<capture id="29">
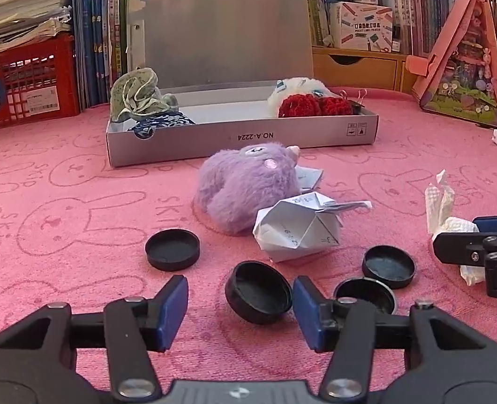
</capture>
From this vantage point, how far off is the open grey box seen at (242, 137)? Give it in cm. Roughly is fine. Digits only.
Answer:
35
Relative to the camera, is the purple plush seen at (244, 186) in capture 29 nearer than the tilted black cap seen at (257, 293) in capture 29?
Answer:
No.
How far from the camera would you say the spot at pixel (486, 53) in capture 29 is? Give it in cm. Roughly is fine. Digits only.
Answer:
49
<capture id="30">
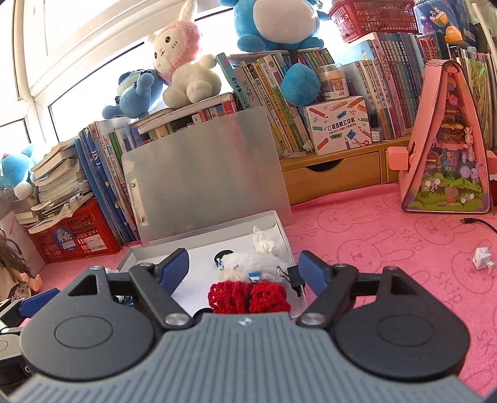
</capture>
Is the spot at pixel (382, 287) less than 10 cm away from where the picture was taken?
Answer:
Yes.
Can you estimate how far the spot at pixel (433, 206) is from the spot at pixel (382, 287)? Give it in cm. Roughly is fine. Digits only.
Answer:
35
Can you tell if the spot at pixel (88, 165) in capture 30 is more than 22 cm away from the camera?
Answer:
Yes.
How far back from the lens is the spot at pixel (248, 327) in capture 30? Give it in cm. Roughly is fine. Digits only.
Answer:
5
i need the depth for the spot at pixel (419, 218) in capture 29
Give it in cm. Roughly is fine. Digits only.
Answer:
26
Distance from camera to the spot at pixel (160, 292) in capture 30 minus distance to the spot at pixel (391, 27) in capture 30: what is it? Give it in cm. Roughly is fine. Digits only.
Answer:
-26
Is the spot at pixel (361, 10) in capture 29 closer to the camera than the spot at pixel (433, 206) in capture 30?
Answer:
No.
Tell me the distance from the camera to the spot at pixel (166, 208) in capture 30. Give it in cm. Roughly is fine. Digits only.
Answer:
45
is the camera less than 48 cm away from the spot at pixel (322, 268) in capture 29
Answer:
Yes.
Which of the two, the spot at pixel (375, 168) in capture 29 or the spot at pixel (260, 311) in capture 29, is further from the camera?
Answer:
spot at pixel (375, 168) in capture 29
